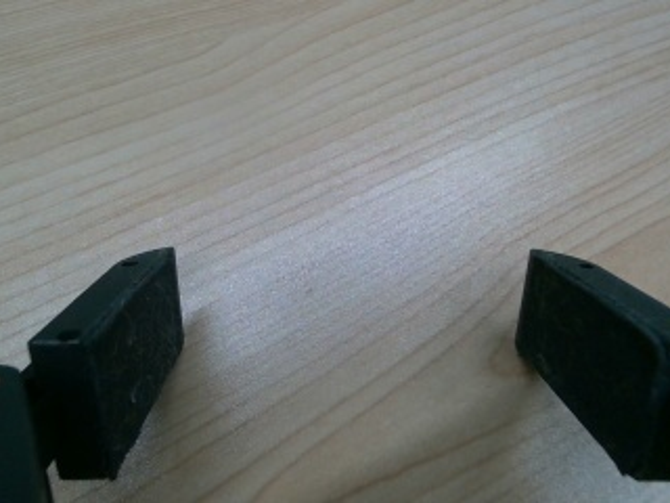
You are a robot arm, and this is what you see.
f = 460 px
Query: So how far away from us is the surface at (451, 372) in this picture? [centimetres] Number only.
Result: 10.4
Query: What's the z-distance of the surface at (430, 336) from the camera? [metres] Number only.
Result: 0.107
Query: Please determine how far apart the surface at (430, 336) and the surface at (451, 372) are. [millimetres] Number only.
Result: 9
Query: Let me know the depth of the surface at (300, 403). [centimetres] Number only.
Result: 9.8
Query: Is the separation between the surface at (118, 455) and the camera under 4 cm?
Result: nope
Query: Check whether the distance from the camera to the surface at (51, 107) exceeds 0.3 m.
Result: nope
